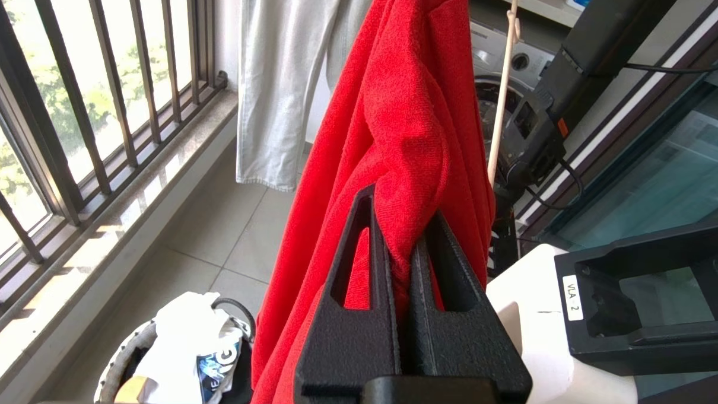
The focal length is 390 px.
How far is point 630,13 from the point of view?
0.392 meters

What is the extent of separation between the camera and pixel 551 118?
524 mm

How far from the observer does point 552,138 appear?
1.780 feet

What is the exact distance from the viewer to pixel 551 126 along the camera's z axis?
52.8 centimetres

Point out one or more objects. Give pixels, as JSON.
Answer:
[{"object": "laundry basket", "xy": [112, 373]}]

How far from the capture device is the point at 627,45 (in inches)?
16.51
